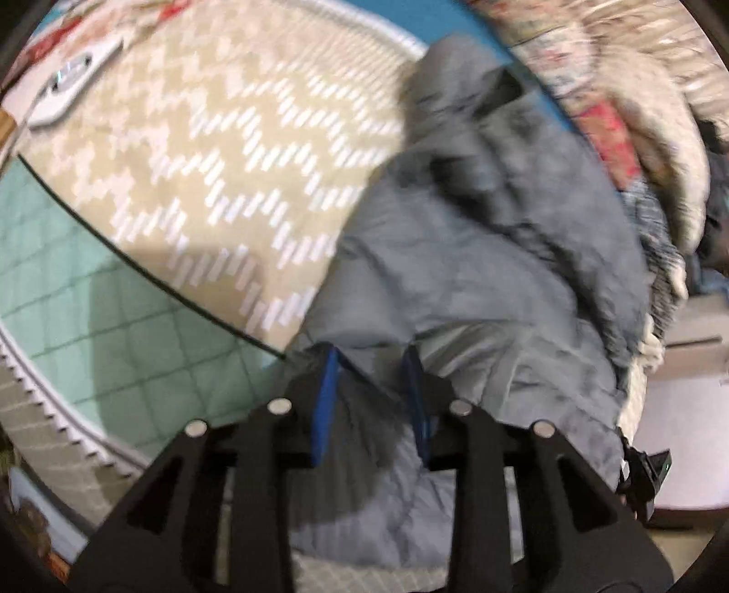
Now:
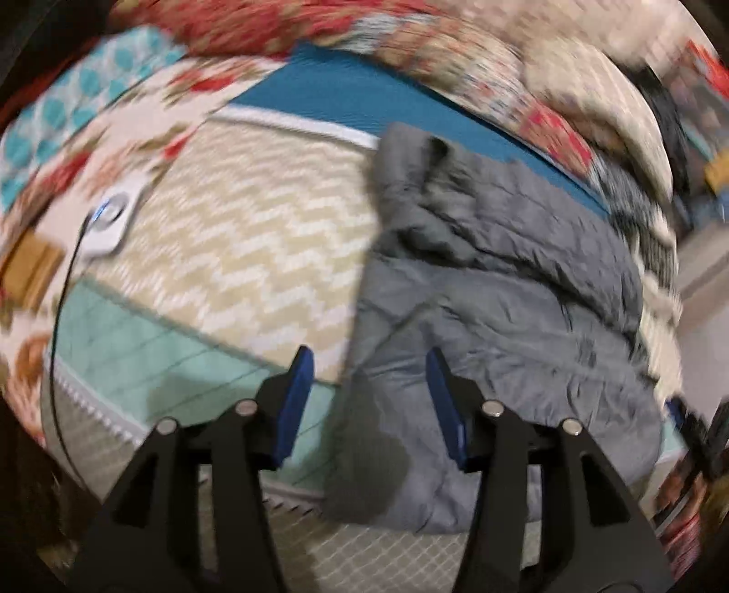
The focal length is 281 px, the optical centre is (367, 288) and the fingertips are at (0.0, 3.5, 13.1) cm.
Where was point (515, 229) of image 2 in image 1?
[566, 211]
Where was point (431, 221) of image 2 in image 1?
[484, 159]
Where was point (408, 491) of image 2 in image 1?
[364, 520]
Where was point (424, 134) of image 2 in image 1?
[495, 61]
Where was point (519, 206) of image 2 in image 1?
[576, 188]
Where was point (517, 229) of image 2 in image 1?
[569, 213]
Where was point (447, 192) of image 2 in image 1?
[511, 133]
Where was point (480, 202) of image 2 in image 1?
[537, 164]
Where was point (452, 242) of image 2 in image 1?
[500, 197]
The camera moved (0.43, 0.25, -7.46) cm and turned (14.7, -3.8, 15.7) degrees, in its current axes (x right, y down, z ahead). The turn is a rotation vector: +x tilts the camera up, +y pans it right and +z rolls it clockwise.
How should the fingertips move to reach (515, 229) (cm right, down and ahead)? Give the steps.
Match in image 1: (566, 211)
Lens distortion: too large to triangulate
Depth by eye ≈ 26.6 cm
Right of the camera ≈ 15.7 cm
Down from the camera ≈ -6.3 cm
Offset = (right, down, depth) - fingertips = (15.7, -6.3, 26.6) - (0.0, 3.5, 13.1) = (15.7, -9.8, 13.5) cm
Is that point where the fingertips would close? no
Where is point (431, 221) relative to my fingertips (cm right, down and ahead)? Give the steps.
Match in image 1: (484, 159)
Lens distortion: too large to triangulate
Depth by eye ≈ 24.4 cm
Right of the camera ≈ 5.8 cm
Down from the camera ≈ -6.1 cm
Offset = (right, down, depth) - fingertips = (5.8, -6.1, 24.4) - (0.0, 3.5, 13.1) = (5.8, -9.6, 11.3) cm
Is that point where the fingertips would close? no
